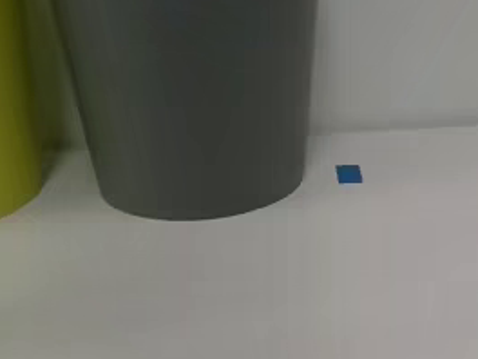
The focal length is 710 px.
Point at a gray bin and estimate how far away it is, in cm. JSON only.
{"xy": [187, 15], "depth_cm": 42.1}
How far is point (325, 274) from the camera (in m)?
0.417
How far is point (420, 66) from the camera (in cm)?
64.2
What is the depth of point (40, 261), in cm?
44.0
